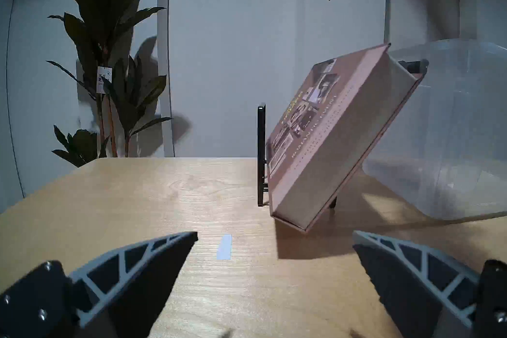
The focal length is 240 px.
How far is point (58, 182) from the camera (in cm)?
38.5
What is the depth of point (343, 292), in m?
0.190
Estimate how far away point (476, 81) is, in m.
0.226
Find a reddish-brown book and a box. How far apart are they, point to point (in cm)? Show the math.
Reddish-brown book: pixel (324, 138), depth ≈ 19.2 cm
Box: pixel (476, 131), depth ≈ 24.8 cm
Difference across the image ≈ 19.6 cm
Depth difference = 24.8 − 19.2 = 5.6 cm
Straight-line distance = √(difference across the image² + depth difference²) = √(19.6² + 5.6²) = 20.4 cm
